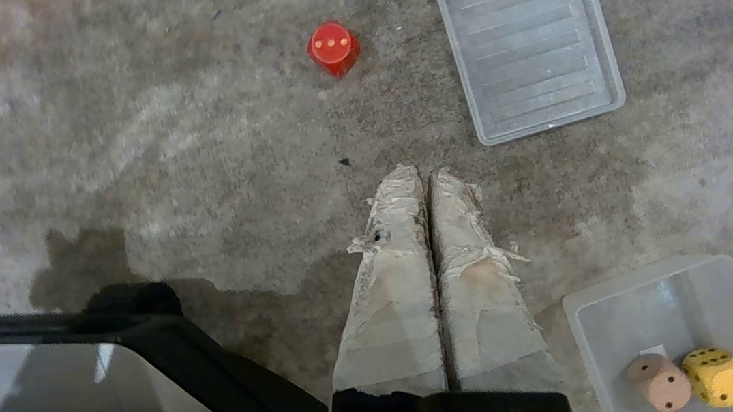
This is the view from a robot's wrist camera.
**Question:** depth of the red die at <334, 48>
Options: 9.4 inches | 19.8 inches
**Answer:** 19.8 inches

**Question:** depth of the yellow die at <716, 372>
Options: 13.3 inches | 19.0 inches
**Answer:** 19.0 inches

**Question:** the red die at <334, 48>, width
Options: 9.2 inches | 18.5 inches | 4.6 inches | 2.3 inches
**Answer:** 2.3 inches

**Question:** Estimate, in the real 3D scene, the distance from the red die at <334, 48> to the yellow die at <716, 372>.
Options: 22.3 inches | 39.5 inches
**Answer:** 22.3 inches

